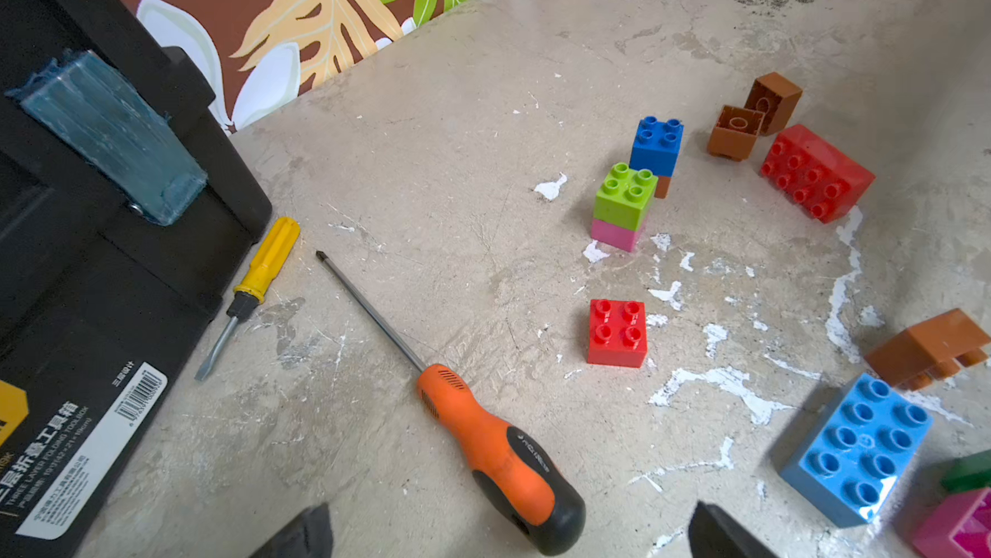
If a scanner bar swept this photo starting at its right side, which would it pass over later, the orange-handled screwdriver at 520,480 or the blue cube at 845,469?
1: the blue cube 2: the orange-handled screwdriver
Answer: 2
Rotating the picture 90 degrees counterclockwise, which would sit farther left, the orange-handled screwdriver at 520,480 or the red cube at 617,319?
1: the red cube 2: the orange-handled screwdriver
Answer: 1
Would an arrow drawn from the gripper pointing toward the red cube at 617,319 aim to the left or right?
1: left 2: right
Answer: 2
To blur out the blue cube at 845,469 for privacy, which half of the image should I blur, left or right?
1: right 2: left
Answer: 1
